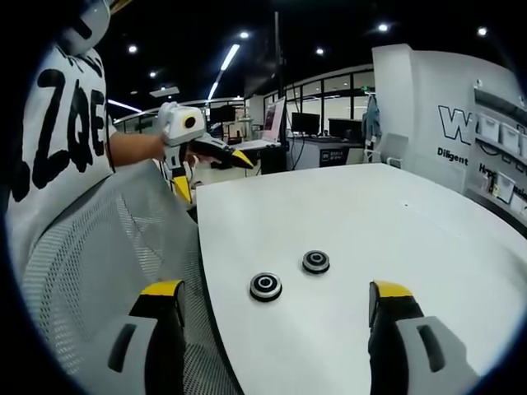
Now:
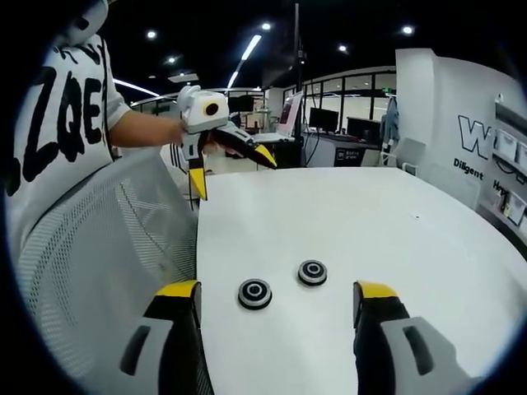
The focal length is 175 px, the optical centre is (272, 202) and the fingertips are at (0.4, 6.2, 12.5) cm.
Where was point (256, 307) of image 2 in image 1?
[268, 298]
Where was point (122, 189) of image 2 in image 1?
[122, 200]
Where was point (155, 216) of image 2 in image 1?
[154, 225]
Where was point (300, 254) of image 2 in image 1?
[301, 246]
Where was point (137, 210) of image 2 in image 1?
[138, 220]
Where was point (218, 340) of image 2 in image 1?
[236, 334]
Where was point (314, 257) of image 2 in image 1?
[316, 248]
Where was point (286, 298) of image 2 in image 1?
[293, 287]
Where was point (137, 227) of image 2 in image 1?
[139, 237]
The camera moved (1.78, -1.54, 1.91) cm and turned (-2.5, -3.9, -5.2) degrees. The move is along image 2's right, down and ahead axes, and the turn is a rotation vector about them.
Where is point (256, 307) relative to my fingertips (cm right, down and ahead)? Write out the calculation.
Match in image 1: (268, 298)
Lens distortion: too large to triangulate
Estimated depth: about 18.7 cm
Right of the camera: about -1.9 cm
Down from the camera: about 13.0 cm
From the fingertips = (right, down, depth) - fingertips = (-1.9, 13.0, 18.7) - (0.4, 6.2, 12.5) = (-2.3, 6.8, 6.2) cm
Between the fingers? no
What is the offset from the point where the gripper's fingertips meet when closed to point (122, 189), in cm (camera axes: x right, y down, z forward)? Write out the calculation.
Match in image 1: (122, 200)
Lens distortion: too large to triangulate
Estimated depth: about 18.4 cm
Right of the camera: about -21.8 cm
Down from the camera: about -1.8 cm
From the fingertips = (right, down, depth) - fingertips = (-21.8, -1.8, 18.4) - (0.4, 6.2, 12.5) = (-22.2, -8.0, 5.9) cm
Between the fingers? no
